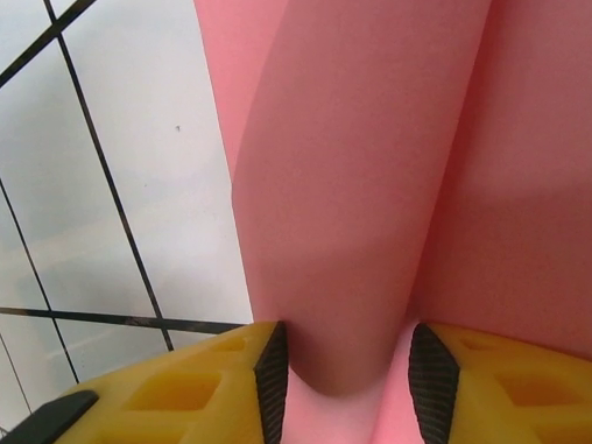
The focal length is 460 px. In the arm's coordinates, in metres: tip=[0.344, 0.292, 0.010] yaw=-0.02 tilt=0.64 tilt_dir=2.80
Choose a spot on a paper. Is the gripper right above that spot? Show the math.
Paper: pixel (571, 240)
Spot straight below the gripper: (357, 342)
Offset right in the picture ≈ 0.036 m
Offset up in the picture ≈ 0.029 m
Picture right, in the arm's axes = (cos(yaw), sin(yaw)) = (cos(-0.02), sin(-0.02)) = (1.000, -0.020)
Picture up, in the arm's axes = (-sin(yaw), cos(yaw)) = (0.020, 1.000)
Move = offset right × picture right + offset up × picture up = 0.036 × (1.000, -0.020) + 0.029 × (0.020, 1.000) = (0.037, 0.028) m
New position = tip + move = (0.344, 0.292) + (0.037, 0.028) = (0.381, 0.320) m
Length of the move = √(0.037² + 0.028²) = 0.046 m
Lined up (within 0.02 m)? 0.046 ≥ 0.02, so no
